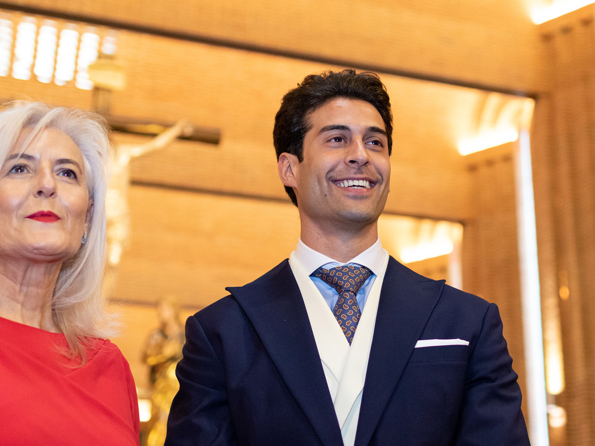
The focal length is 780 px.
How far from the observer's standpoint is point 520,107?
1251 cm

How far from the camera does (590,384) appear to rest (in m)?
9.95

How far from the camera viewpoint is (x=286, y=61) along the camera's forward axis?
11.3 meters

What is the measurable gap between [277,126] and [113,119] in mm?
5997

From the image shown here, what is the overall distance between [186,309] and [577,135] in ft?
29.0

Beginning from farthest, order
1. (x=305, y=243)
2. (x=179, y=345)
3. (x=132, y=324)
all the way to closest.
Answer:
(x=132, y=324), (x=179, y=345), (x=305, y=243)

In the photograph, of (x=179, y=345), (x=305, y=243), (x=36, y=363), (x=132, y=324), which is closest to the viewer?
(x=36, y=363)

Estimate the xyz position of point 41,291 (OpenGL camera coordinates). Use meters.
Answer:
(-0.73, -0.20, -2.21)

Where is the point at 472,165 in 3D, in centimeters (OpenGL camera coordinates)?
(299, 98, -1337)

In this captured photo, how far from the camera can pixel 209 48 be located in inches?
443

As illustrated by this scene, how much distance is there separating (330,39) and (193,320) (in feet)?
23.5

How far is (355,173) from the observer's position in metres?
2.38

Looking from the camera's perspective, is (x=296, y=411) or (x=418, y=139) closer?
(x=296, y=411)

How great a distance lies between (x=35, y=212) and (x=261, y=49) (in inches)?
278

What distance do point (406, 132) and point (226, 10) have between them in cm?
469

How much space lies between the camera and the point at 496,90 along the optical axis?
32.8ft

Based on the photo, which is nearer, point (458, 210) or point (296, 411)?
point (296, 411)

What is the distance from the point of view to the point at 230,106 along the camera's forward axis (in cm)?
1162

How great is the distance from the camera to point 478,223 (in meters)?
13.5

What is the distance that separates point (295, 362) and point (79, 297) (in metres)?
0.70

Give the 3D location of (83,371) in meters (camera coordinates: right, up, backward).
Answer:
(-0.60, -0.41, -2.17)

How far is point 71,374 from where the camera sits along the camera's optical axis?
6.96ft

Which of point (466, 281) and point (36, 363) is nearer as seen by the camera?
point (36, 363)
